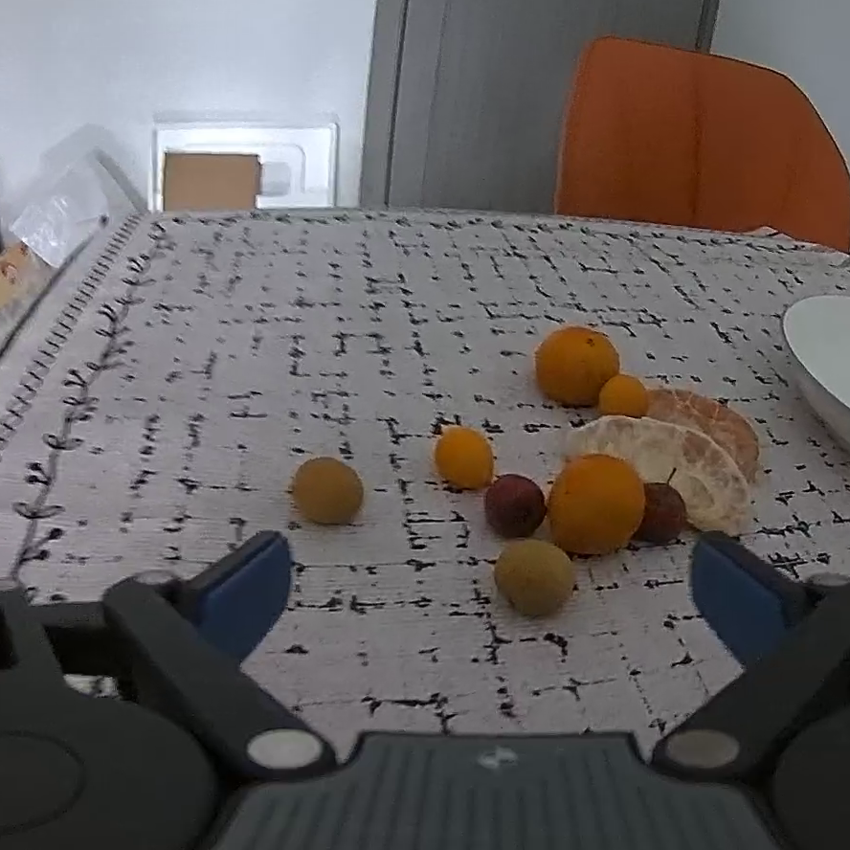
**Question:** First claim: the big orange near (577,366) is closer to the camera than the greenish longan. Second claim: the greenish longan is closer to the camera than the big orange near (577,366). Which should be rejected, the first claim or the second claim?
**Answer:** the first claim

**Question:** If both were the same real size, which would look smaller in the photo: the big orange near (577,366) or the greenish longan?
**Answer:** the big orange

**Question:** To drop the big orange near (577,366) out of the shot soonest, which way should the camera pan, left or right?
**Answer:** left

